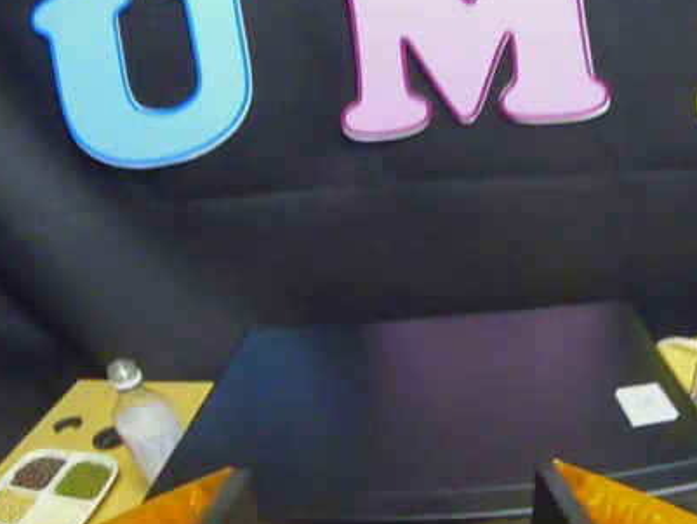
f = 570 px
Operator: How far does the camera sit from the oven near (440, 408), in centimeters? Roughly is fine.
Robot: Around 33 cm.
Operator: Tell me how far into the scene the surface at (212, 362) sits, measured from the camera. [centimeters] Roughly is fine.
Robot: Its depth is about 83 cm.
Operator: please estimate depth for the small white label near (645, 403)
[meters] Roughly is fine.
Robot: 0.29 m, roughly.
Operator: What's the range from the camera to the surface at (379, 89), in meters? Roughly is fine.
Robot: Somewhere near 0.68 m.
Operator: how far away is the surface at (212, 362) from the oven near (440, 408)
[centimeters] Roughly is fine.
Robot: Approximately 56 cm.
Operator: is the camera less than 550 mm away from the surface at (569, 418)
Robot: yes
